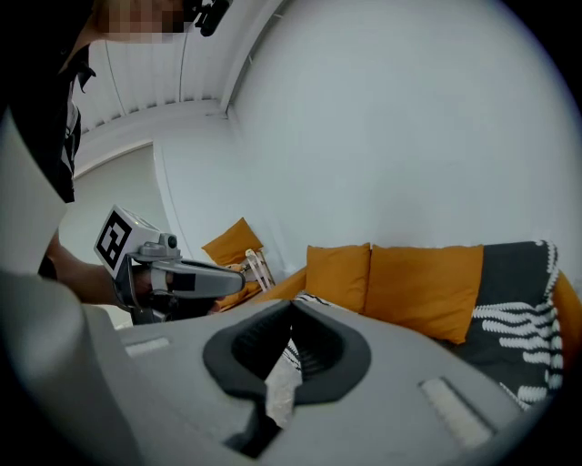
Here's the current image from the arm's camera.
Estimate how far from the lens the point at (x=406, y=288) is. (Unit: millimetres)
Looking through the camera, the point at (x=406, y=288) is about 474 millimetres away.
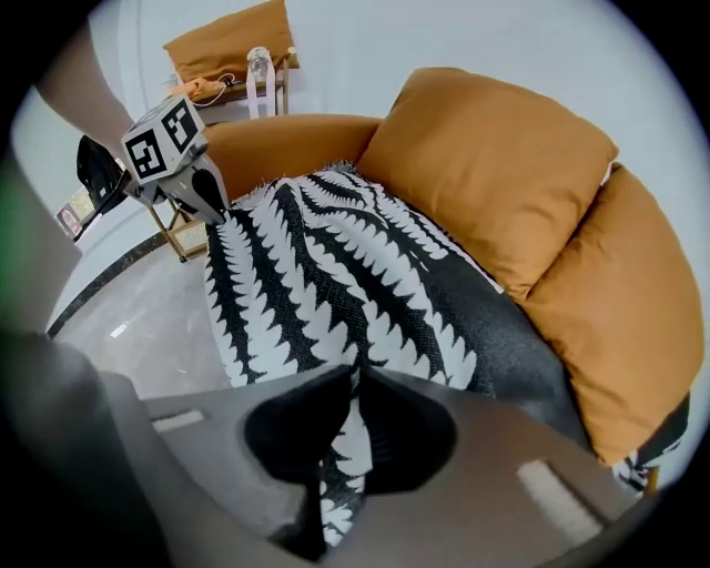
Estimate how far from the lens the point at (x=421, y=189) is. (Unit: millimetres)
Looking through the camera, the point at (x=421, y=189) is about 293 millimetres away.
